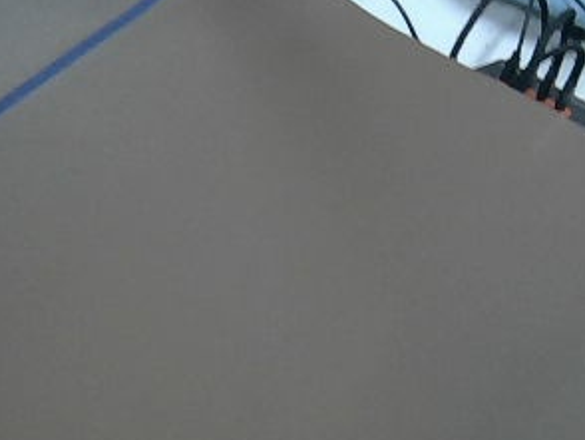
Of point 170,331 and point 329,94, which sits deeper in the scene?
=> point 329,94
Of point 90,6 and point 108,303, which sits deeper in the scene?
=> point 90,6
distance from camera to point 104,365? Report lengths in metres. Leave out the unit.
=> 0.448
